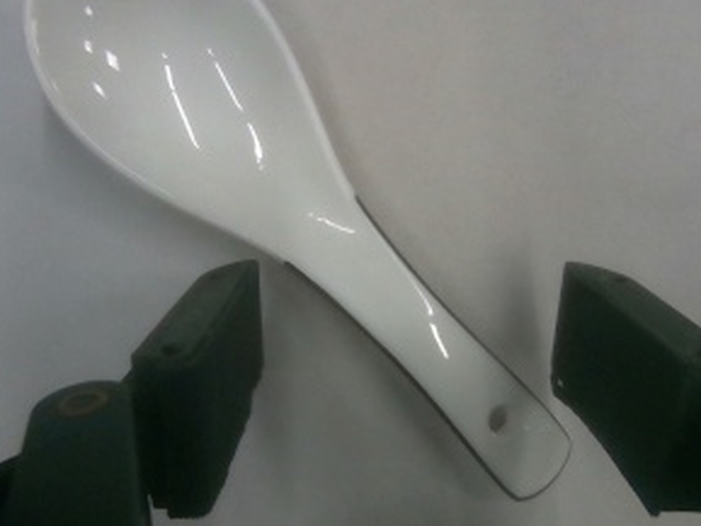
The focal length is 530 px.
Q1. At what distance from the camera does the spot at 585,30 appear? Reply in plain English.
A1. The photo places the spot at 585,30 at a depth of 4.7 inches.

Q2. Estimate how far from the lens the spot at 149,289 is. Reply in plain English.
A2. From the viewpoint of this photo, the spot at 149,289 is 4.3 inches away.

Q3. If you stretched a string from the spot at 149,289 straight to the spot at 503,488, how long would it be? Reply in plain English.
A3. The straight-line distance between the spot at 149,289 and the spot at 503,488 is 3.3 inches.

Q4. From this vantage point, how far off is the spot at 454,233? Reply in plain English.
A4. The depth of the spot at 454,233 is 4.5 inches.

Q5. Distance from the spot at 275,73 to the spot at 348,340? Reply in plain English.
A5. A string stretched from the spot at 348,340 to the spot at 275,73 would measure 2.2 inches.

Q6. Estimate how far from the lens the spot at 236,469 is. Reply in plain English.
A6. The depth at the spot at 236,469 is 4.2 inches.

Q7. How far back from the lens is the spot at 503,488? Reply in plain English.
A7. The photo places the spot at 503,488 at a depth of 4.2 inches.

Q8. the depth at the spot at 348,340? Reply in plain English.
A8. The depth at the spot at 348,340 is 4.4 inches.

